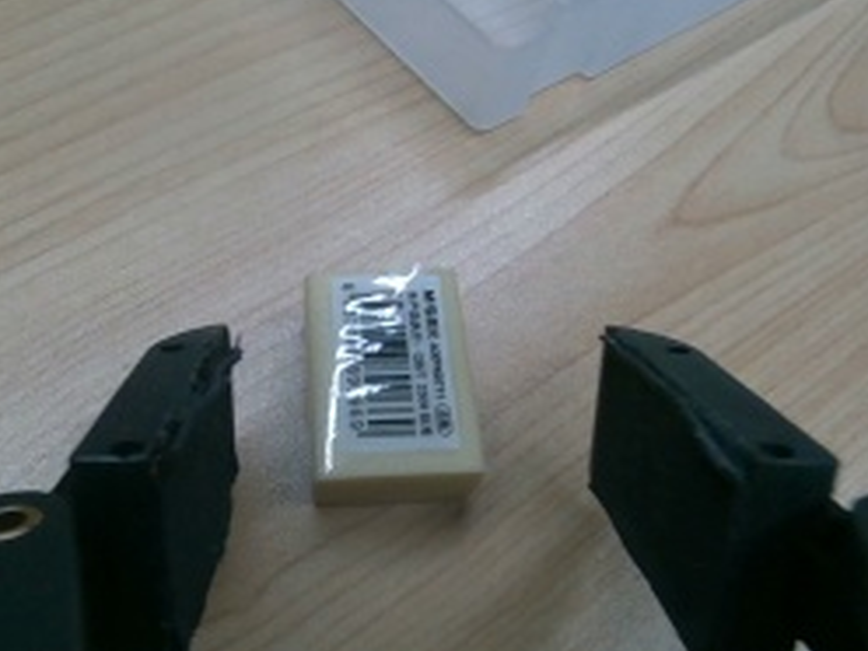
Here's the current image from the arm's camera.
1. What width must the gripper clear to close on the small eraser seen at (397, 439)?
a. 93 mm
b. 22 mm
c. 46 mm
b.
2. checking depth order, the small eraser seen at (397, 439) or the translucent hinged plastic case seen at (509, 5) nearer the camera?
a. the translucent hinged plastic case
b. the small eraser
b.
3. longest dimension the small eraser seen at (397, 439)
a. 19 mm
b. 56 mm
c. 33 mm
c.
